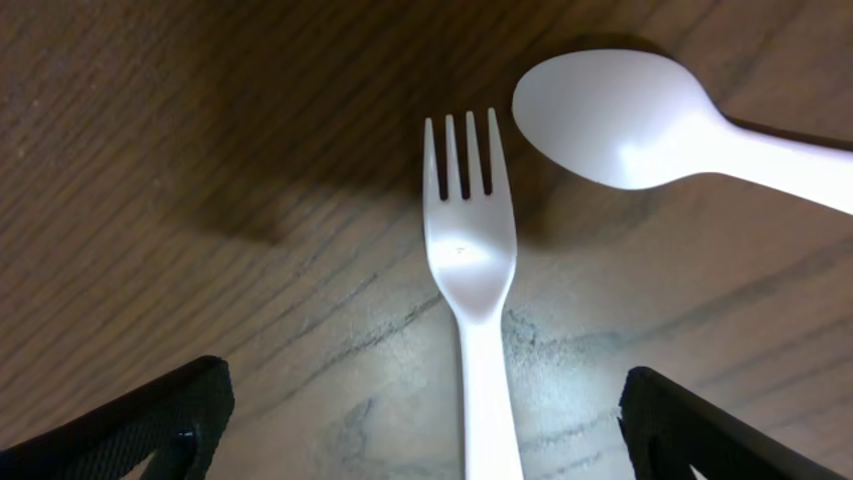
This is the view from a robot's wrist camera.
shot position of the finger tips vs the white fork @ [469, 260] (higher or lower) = lower
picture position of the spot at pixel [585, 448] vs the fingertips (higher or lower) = lower
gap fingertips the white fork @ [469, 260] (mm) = 43
